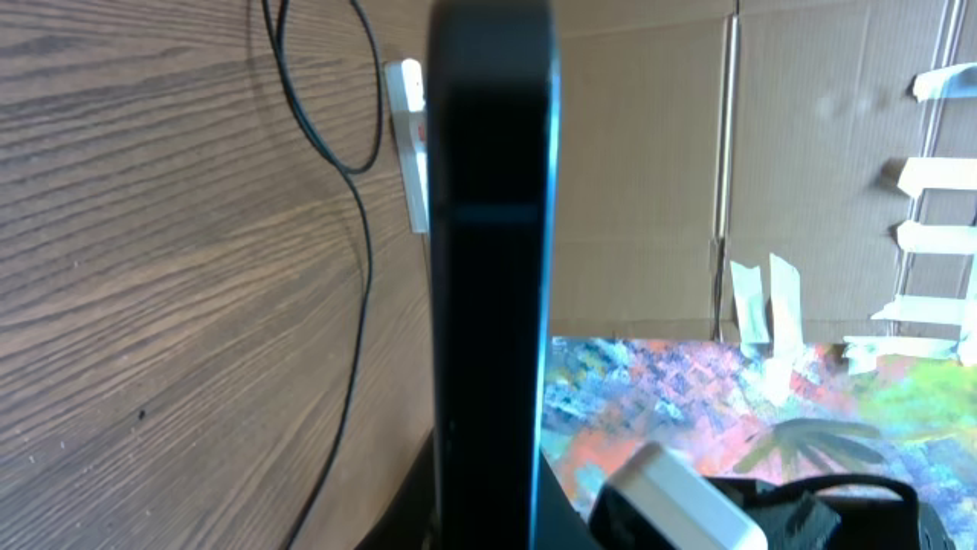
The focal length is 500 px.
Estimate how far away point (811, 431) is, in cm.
104.1
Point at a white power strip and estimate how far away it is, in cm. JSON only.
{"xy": [405, 78], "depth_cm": 56.3}
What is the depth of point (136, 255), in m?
0.277
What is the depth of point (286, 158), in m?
0.400
